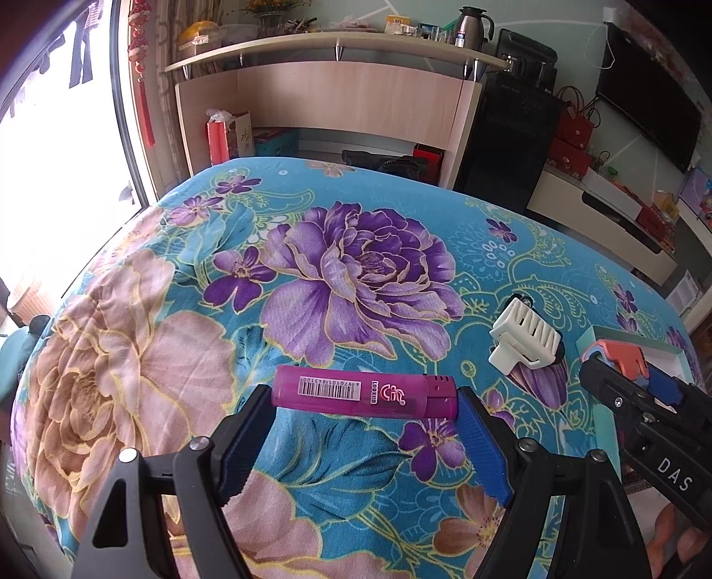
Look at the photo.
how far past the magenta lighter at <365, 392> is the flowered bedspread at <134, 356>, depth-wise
0.059 meters.
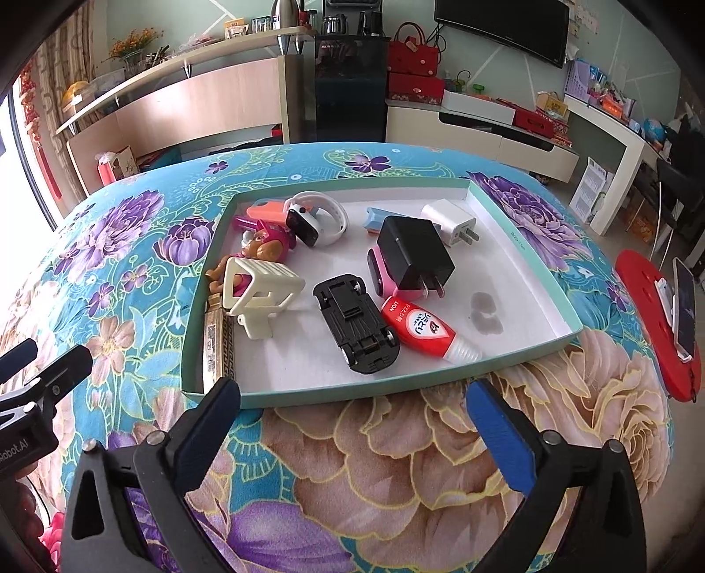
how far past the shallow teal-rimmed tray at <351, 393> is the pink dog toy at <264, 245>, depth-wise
0.054 meters.
